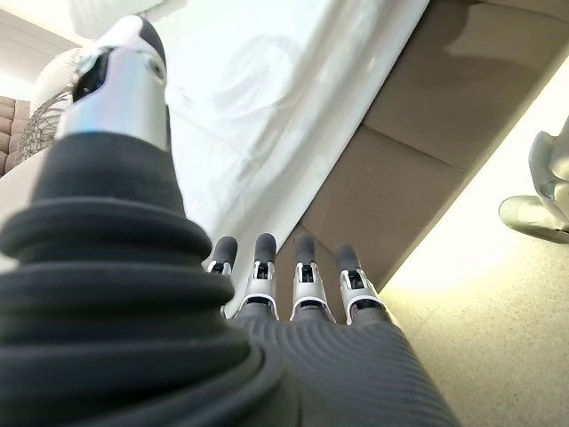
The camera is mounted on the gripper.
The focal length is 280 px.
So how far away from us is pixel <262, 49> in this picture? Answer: around 41.4 centimetres
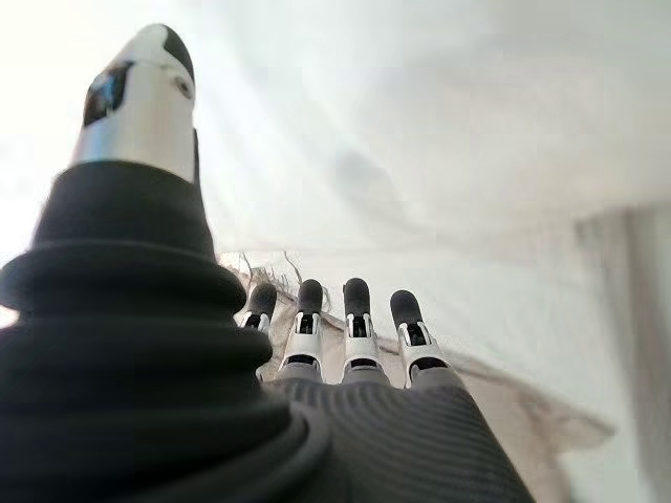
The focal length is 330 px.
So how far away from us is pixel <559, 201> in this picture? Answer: around 27.2 centimetres
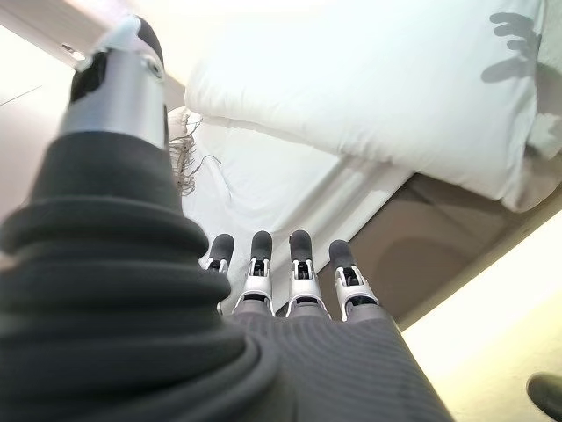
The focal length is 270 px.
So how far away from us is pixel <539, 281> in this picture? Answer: around 50.6 centimetres
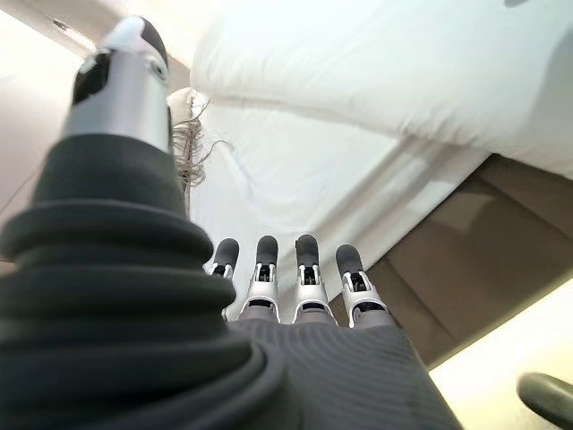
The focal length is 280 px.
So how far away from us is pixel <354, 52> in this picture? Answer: around 45.2 centimetres
